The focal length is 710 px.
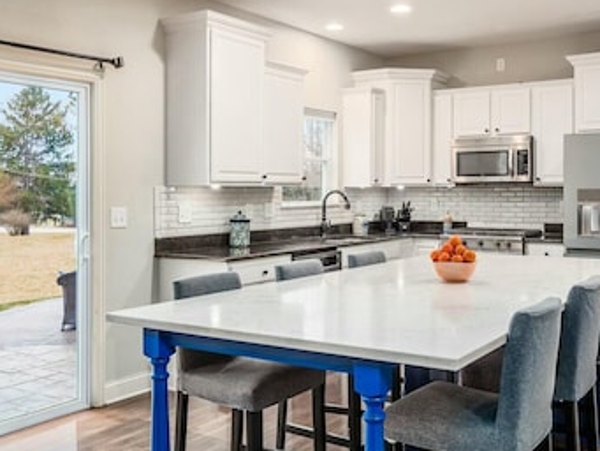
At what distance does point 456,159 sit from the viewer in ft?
22.4

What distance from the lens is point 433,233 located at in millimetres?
7206

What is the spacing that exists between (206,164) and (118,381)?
1.51m

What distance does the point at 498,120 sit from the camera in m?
6.60

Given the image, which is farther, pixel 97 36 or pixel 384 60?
pixel 384 60

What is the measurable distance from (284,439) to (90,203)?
6.35ft

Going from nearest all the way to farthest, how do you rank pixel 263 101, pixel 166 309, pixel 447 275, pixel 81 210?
pixel 166 309 < pixel 447 275 < pixel 81 210 < pixel 263 101

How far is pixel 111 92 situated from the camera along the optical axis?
14.9 ft

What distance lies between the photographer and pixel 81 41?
435cm

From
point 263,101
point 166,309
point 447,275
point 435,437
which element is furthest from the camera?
point 263,101

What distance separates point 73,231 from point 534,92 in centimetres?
424

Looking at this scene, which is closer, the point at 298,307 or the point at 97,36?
the point at 298,307

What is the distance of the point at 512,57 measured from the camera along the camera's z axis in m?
6.85

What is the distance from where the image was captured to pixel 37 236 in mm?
4257

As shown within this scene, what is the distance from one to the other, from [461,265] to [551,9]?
10.4 ft

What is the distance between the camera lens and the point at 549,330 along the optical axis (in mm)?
2159

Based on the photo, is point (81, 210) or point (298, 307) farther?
point (81, 210)

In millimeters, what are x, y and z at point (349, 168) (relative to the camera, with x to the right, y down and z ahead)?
(487, -563, 6926)

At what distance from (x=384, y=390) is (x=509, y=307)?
836 millimetres

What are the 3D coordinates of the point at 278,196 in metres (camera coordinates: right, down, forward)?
(-0.18, -0.25, 6.11)

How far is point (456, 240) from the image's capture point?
11.6 feet

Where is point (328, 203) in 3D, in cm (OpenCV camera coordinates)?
(28, -21, 680)

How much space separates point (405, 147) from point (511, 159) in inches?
41.0
